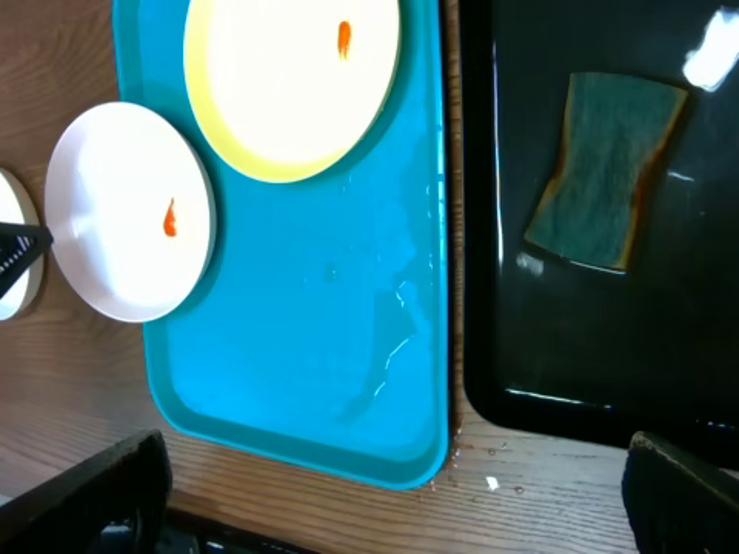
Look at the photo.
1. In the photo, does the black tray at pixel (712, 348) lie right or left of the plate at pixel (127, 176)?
Right.
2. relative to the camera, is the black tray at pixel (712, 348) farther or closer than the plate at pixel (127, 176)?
Closer.
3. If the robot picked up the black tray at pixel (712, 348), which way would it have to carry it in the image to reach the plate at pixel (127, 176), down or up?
Up.
